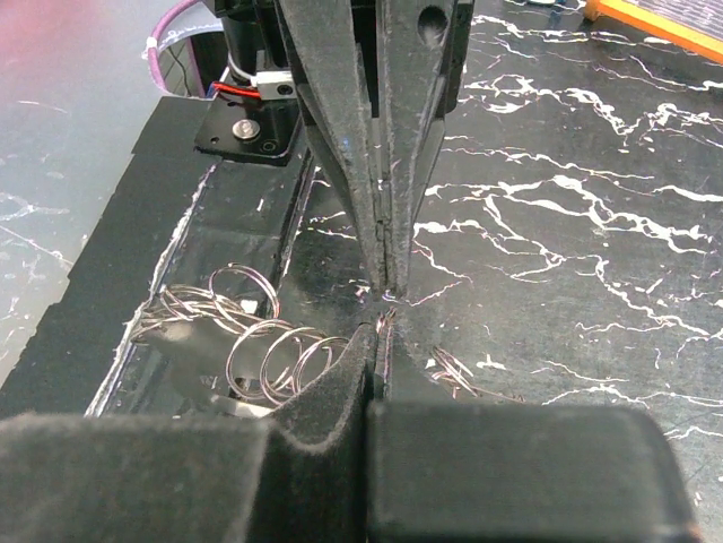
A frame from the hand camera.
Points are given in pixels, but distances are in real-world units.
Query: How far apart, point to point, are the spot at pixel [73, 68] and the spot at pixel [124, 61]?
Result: roughly 1.5 inches
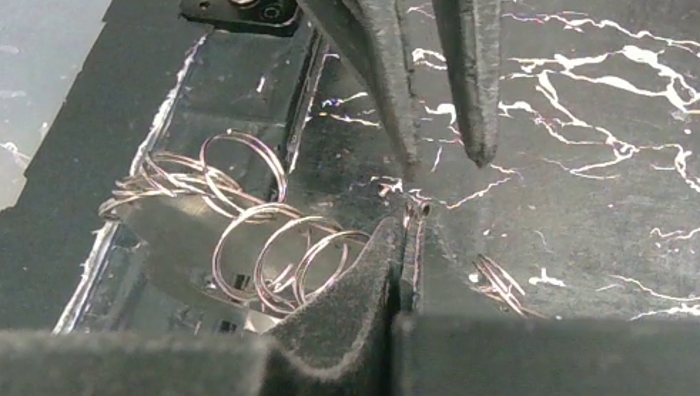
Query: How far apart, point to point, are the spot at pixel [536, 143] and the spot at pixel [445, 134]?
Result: roughly 1.9 inches
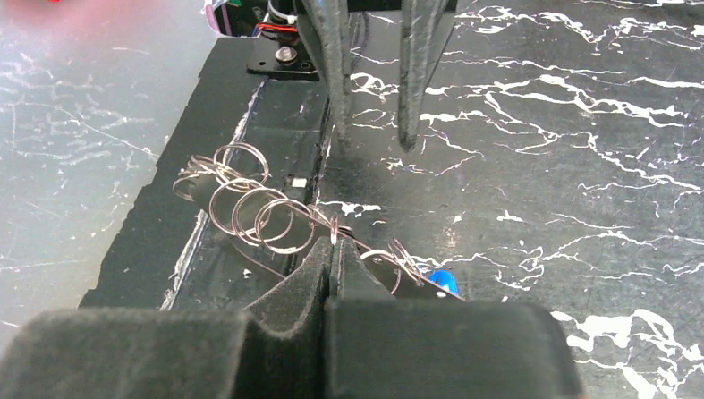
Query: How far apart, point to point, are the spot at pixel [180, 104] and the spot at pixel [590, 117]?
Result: roughly 13.5 inches
